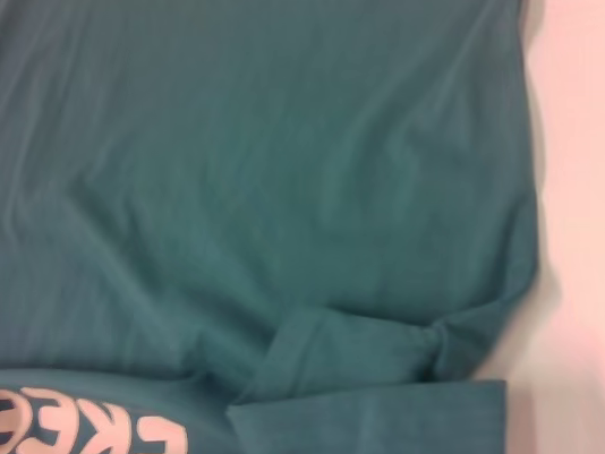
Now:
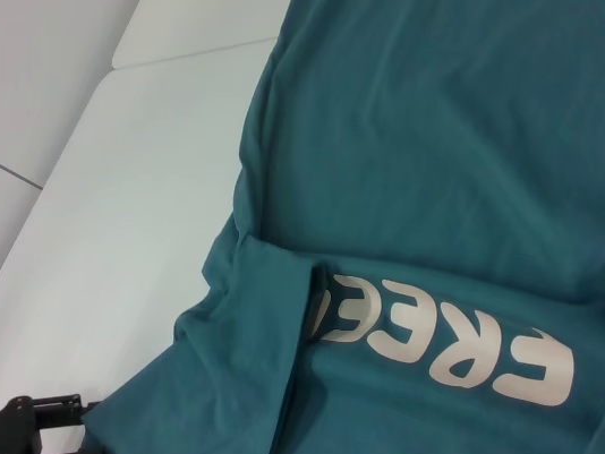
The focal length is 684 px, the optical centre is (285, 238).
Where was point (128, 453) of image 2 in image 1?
out of view
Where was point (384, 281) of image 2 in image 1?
[23, 389]
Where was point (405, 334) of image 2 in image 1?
[53, 436]
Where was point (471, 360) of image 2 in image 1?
[109, 448]
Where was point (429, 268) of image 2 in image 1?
[69, 367]
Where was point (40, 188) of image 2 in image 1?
out of view
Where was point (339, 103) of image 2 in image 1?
out of view
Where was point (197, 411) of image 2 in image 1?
out of view
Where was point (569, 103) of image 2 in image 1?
[169, 197]
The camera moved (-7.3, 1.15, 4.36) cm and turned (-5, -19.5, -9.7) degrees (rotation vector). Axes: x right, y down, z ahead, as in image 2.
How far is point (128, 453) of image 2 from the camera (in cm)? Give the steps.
In image 1: out of view, so can't triangulate
Depth by eye ≈ 49.3 cm
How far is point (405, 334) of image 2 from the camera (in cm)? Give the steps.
In image 1: (53, 436)
Lens distortion: small
With the camera's turn undone = (53, 436) rotated by (5, 19.5, 9.7) degrees = (273, 343)
Disparity in x = 273 − 405 = -132 px
Pixels from centre = 273 − 285 = -12 px
Depth = (focal length × move right − pixels from centre × move ahead) ÷ disparity = (684 × (-7.3) − (-12) × 4.36) ÷ (-132) = (-4993.2 − (-52.32)) ÷ (-132) = -4940.88 ÷ (-132) = 37.4 cm
